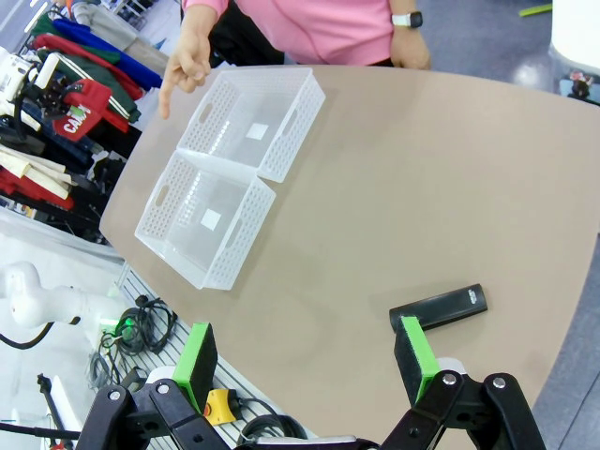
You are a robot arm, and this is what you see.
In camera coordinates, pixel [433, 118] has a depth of 19.0 in.
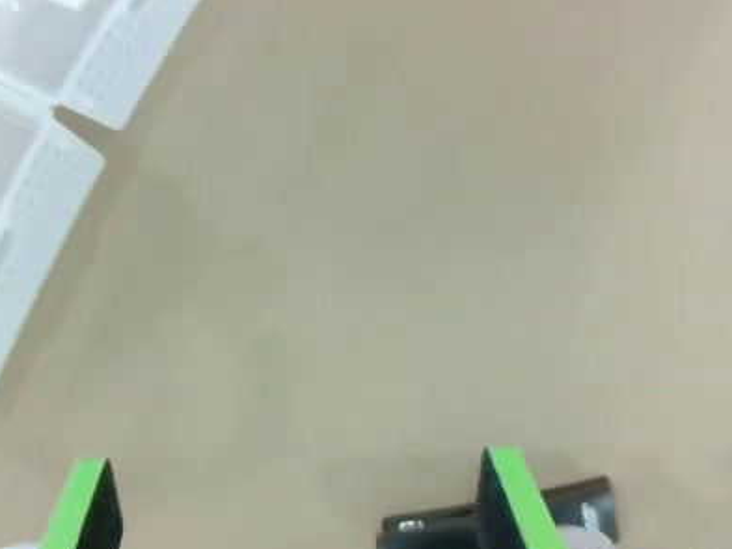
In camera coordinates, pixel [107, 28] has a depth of 14.7 in.
